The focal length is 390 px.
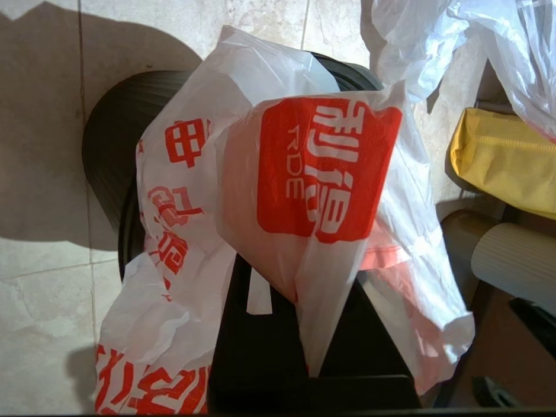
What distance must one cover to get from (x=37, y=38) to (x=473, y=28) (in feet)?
1.817

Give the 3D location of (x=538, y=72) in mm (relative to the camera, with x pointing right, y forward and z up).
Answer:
(373, 589, 195)

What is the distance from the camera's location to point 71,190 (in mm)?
443

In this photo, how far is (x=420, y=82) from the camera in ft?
1.984

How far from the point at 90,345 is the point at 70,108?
331mm

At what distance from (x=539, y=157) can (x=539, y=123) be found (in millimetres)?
178

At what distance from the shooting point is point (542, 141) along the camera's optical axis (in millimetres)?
754

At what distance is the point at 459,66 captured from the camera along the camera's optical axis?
811 millimetres

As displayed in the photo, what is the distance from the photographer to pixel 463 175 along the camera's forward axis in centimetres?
88.2

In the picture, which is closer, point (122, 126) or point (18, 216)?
point (122, 126)

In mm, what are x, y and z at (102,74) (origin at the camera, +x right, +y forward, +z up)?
(-199, 421, 152)

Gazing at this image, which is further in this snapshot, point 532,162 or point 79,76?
point 532,162

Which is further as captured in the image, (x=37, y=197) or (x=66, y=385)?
(x=66, y=385)

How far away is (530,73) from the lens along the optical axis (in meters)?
0.592

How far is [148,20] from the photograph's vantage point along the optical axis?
1.417 ft

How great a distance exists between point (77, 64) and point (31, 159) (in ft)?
0.382

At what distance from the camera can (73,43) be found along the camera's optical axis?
1.292ft
